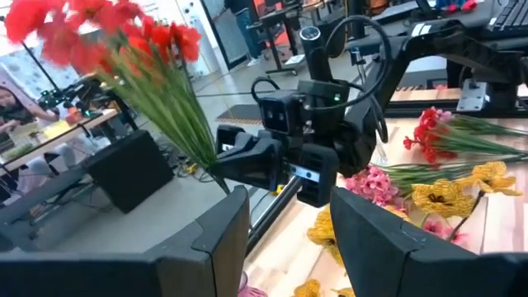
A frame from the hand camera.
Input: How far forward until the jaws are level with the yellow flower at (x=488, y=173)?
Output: About 4.7 cm along the axis.
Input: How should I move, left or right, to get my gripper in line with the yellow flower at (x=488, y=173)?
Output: Looks like right.
